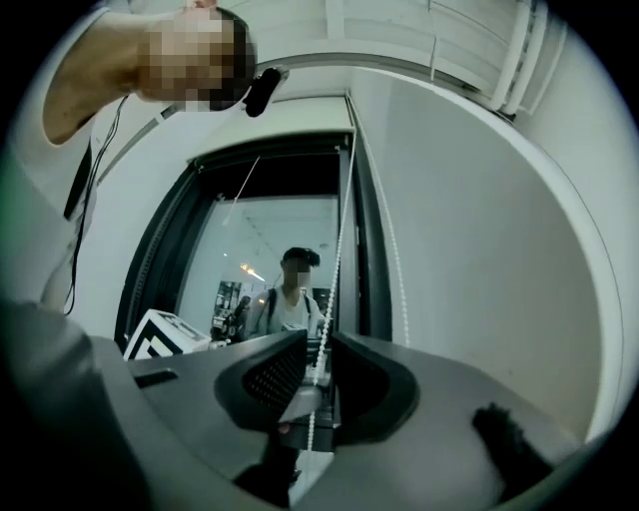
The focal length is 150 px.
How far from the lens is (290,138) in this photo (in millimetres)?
467

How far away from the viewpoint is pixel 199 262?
558 millimetres

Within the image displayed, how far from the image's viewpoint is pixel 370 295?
225 millimetres

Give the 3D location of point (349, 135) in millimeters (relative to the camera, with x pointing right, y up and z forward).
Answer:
(103, 435, 451)

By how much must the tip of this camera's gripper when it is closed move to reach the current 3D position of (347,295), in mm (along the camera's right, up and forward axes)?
(55, -19, 157)

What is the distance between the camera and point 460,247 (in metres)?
0.085

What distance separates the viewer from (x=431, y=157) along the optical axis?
0.110 metres

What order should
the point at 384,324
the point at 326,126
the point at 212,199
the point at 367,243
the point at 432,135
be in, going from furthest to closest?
the point at 212,199, the point at 326,126, the point at 367,243, the point at 384,324, the point at 432,135

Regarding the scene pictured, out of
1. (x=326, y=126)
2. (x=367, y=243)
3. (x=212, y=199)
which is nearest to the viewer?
(x=367, y=243)

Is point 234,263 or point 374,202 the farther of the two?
point 234,263

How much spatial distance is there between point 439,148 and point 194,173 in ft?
2.795

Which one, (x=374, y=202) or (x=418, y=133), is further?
(x=374, y=202)

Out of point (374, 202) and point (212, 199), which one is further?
point (212, 199)

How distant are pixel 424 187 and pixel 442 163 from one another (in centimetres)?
3.5

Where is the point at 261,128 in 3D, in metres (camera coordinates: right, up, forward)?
(-0.256, 0.544, 0.500)

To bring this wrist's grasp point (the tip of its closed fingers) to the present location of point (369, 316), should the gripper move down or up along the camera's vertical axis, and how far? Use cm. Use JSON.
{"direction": "down", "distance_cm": 4.0}

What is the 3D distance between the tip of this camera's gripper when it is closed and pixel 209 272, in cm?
63.6

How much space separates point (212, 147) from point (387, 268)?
80.4 centimetres

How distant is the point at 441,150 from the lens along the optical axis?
0.305 ft

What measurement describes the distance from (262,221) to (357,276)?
20.21 inches

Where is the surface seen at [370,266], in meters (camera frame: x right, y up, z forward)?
(0.083, -0.019, 0.244)

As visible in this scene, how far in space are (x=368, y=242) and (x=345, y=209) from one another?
0.113m

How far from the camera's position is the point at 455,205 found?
0.289 ft

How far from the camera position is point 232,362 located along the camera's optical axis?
0.175ft

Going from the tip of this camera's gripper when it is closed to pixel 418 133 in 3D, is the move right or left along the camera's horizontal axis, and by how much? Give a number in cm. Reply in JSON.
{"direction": "right", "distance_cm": 11.6}

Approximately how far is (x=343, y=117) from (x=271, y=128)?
310 millimetres

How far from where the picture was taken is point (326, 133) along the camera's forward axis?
1.483ft
